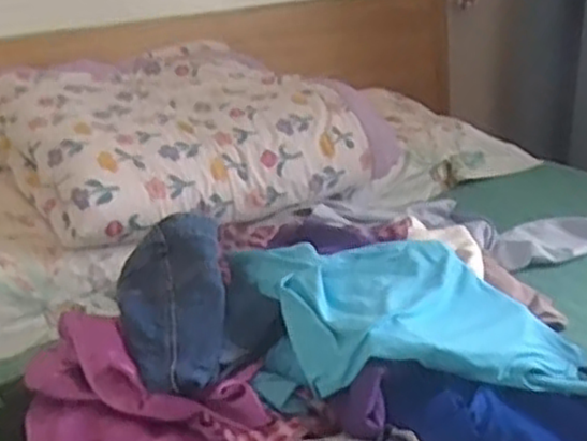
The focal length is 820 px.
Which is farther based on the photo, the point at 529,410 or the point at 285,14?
the point at 285,14

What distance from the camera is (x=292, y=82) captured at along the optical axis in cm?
135.6

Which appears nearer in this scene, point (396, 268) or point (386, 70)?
point (396, 268)

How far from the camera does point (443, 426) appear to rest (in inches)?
28.47

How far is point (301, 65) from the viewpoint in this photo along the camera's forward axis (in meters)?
1.842

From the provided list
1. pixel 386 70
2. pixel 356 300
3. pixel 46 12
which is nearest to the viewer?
pixel 356 300

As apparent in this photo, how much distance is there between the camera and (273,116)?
126.8cm

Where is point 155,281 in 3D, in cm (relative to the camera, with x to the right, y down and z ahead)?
(-15.3, 6.8, 90.5)

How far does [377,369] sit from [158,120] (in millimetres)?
641

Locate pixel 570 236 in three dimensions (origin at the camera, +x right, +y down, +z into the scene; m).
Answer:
(0.419, 0.024, 1.233)

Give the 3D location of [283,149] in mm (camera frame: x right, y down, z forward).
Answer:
(-15, -107, 1228)

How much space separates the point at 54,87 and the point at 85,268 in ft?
1.194

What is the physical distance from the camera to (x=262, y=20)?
175.0 centimetres

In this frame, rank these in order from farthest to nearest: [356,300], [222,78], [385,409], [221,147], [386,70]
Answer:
[386,70]
[222,78]
[221,147]
[356,300]
[385,409]

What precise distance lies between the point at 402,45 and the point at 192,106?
0.822 metres

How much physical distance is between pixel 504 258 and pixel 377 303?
41.2 cm

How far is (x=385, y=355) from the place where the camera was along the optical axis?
724mm

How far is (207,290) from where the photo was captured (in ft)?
2.850

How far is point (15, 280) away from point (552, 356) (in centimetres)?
66.5

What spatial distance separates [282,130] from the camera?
1.248 m

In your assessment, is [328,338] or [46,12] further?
[46,12]

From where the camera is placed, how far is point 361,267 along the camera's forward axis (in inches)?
34.17

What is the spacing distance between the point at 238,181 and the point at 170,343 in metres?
0.411
